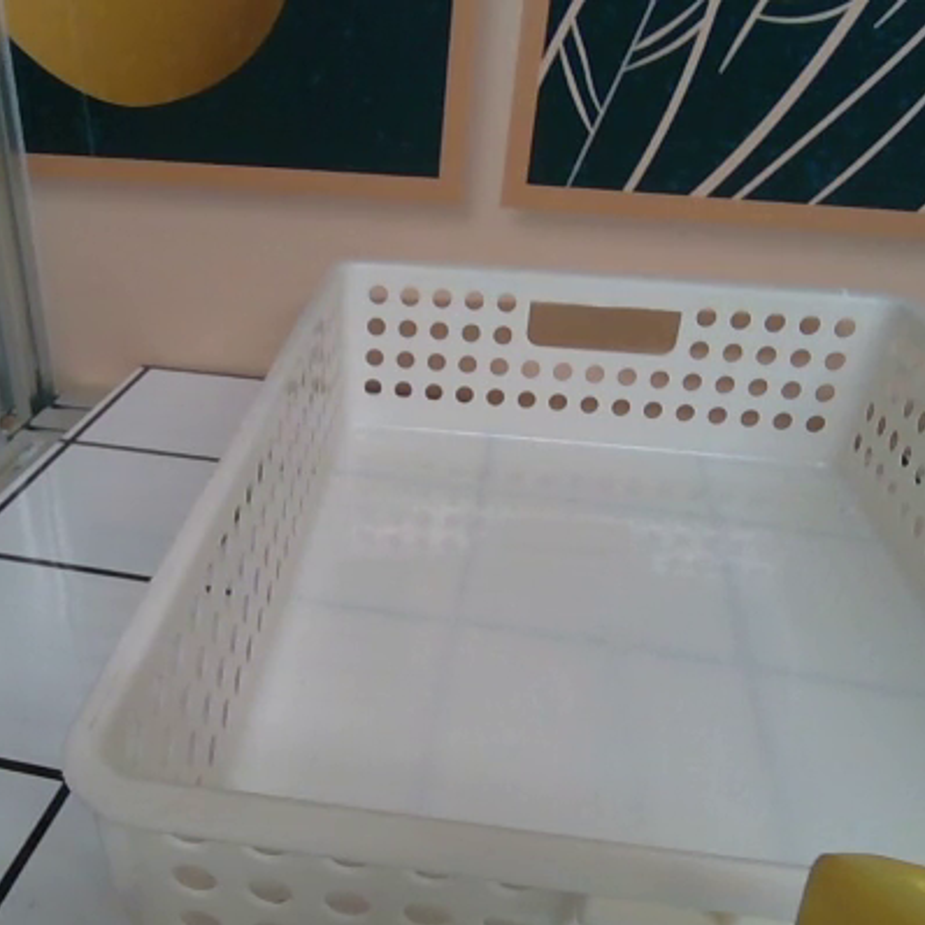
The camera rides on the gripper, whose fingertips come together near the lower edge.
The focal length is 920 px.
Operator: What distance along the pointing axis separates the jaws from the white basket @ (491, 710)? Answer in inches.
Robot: Looks like 6.7in.
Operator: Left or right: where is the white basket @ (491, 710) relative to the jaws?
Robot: Right, that's it.
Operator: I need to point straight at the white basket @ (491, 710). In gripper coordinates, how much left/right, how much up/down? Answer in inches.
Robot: Shift 1.9in to the right and 3.9in down.
